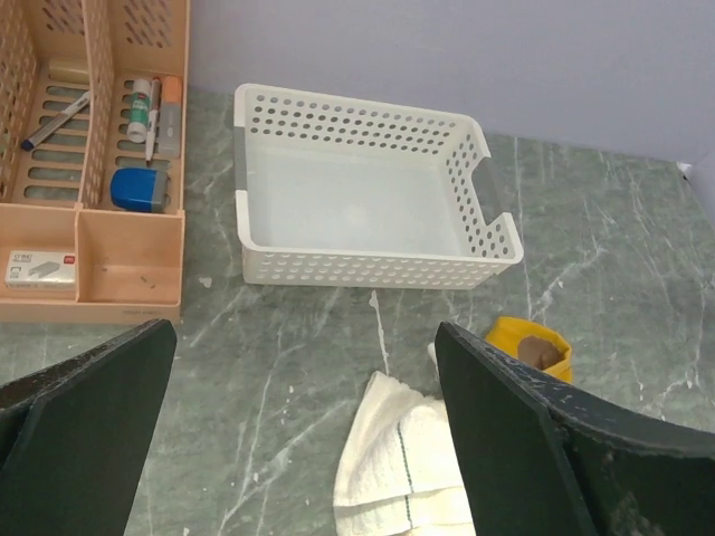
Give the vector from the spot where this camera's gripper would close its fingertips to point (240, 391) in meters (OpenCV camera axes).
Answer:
(-0.090, 0.094, 0.284)

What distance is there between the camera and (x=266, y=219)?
0.53m

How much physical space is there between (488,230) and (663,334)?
11.39 inches

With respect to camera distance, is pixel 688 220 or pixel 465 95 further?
pixel 688 220

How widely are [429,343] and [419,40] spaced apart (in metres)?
0.36

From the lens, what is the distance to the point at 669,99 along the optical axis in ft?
2.42

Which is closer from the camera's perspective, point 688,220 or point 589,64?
point 589,64

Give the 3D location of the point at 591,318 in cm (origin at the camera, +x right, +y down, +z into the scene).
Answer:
(29.0, 6.3, 61.9)

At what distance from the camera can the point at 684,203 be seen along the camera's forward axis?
0.81m

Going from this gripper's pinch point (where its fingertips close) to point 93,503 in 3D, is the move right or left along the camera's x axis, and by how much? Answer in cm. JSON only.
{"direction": "left", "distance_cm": 3.7}

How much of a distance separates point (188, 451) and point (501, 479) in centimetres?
36.1

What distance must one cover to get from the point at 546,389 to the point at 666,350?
0.65m

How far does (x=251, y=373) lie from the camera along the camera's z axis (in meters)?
0.44

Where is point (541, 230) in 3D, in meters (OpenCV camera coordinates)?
(0.246, -0.050, 0.669)

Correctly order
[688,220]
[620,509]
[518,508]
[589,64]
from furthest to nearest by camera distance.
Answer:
[688,220]
[589,64]
[518,508]
[620,509]

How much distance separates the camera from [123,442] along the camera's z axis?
0.11 meters

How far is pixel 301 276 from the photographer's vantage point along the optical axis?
1.595 feet

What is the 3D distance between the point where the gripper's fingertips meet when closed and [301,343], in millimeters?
334

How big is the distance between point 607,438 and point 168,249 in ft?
1.39

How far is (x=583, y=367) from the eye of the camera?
578 millimetres

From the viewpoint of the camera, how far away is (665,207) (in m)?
0.79

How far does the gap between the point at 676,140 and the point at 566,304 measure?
41.7cm

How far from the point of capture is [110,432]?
102mm

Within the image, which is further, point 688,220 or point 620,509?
point 688,220

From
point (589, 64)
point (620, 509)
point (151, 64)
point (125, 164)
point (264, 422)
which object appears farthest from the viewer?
point (589, 64)

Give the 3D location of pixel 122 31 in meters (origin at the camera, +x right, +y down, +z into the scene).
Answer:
(-0.257, -0.259, 0.507)

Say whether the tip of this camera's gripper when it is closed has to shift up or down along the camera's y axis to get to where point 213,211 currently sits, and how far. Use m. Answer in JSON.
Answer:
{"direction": "up", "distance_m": 0.080}
